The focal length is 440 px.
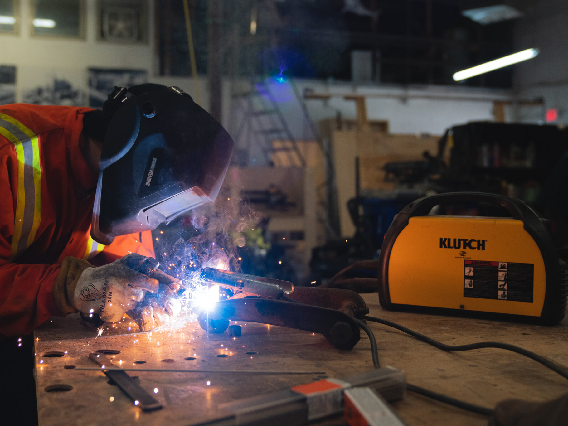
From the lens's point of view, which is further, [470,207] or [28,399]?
[470,207]

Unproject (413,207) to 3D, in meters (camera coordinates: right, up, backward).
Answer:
(0.38, 0.02, -1.31)

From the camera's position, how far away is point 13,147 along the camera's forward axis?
3.62 ft

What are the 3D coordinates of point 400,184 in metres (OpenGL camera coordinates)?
(1.29, 0.31, -4.87)

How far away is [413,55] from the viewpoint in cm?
1162

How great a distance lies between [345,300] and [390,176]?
5.69 metres

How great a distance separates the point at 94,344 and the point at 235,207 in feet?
3.53

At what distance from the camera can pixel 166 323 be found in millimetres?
1141

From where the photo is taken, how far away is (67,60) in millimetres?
7917

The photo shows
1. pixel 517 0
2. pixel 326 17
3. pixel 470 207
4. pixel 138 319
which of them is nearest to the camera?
pixel 138 319

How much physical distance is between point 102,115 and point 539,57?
13364mm

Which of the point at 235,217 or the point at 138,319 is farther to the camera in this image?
the point at 235,217

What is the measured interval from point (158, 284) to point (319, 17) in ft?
33.4

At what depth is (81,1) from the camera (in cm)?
793

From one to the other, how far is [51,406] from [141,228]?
67 cm

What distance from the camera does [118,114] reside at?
1.16 meters

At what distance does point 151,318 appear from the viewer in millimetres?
1144

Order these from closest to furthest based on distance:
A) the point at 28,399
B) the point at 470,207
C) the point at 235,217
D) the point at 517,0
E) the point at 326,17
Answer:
the point at 28,399
the point at 235,217
the point at 470,207
the point at 517,0
the point at 326,17

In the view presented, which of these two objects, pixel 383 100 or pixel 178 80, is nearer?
pixel 178 80

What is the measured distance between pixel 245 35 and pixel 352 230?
4.31m

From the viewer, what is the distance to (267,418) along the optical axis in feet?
1.90

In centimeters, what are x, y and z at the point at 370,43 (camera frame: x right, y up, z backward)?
(215, 421, -1097)

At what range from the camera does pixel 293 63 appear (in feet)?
32.9
